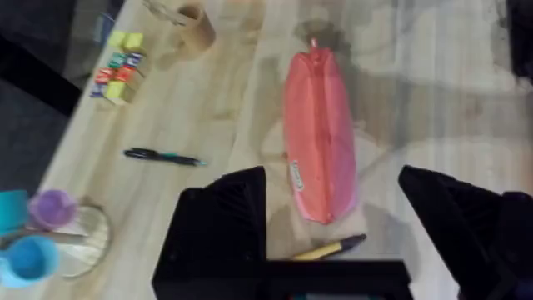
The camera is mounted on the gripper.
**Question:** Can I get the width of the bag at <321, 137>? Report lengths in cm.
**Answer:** 8.7 cm wide.

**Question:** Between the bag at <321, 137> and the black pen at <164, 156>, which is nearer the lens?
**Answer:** The bag is in front.

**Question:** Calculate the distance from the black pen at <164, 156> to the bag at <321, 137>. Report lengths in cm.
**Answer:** About 25.6 cm.

